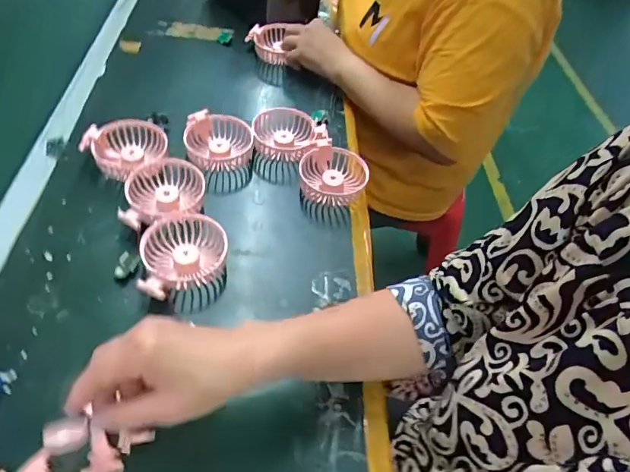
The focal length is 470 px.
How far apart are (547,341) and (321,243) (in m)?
0.320

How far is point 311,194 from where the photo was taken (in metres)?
0.597

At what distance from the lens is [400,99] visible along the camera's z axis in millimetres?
865

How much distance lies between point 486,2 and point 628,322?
47.9 centimetres

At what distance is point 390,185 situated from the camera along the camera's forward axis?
2.720 feet

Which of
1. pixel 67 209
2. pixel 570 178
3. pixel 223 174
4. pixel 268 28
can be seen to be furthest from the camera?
pixel 268 28

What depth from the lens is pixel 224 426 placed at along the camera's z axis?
414 mm

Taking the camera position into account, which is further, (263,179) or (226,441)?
(263,179)

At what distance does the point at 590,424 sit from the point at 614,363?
0.038 metres

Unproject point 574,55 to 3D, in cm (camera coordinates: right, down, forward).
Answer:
(67.1, -46.6, 121.5)

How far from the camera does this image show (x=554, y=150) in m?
1.611

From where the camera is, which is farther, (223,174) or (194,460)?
(223,174)

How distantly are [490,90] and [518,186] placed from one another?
1.192 metres

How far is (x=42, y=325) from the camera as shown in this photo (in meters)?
0.456

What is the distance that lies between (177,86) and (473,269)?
2.076 feet

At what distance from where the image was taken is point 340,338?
389mm

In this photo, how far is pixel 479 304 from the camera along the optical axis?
37.2cm

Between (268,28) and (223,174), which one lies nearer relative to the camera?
(223,174)

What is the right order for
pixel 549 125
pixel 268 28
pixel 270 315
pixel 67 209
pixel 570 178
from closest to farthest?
pixel 570 178 < pixel 270 315 < pixel 67 209 < pixel 268 28 < pixel 549 125

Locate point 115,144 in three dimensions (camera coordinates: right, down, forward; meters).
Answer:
(-0.259, -0.118, 0.610)

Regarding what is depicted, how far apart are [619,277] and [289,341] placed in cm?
22.6

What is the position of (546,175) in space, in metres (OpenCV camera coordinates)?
(0.826, -0.215, 1.678)

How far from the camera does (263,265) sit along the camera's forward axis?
53.9 cm
